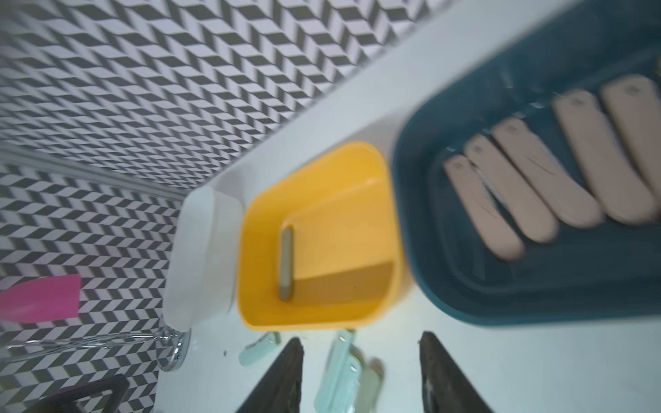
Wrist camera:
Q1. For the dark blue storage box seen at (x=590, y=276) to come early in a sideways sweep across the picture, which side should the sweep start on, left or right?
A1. Right

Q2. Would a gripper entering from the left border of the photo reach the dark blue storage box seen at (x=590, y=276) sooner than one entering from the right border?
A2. No

